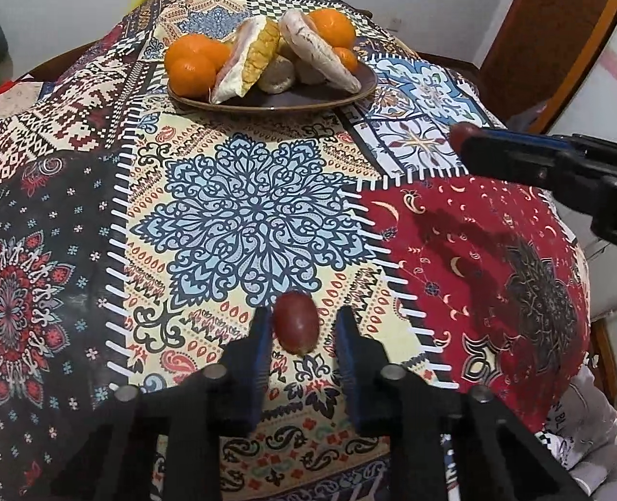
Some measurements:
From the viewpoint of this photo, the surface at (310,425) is 0.11 meters away.
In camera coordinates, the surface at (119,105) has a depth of 0.20 meters.
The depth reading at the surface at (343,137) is 0.22 meters.
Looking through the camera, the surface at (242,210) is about 0.17 meters away.
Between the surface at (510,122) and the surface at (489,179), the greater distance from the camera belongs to the surface at (510,122).
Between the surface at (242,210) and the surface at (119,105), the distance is 0.17 meters.
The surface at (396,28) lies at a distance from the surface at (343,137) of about 1.83 meters.
